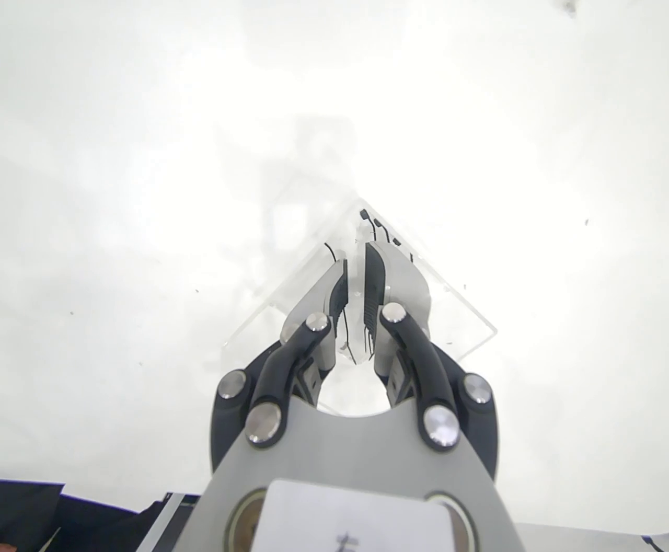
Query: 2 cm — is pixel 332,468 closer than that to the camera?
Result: no
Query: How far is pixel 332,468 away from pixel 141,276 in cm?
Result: ~14.7 cm
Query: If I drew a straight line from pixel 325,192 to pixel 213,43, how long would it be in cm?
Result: ~7.3 cm
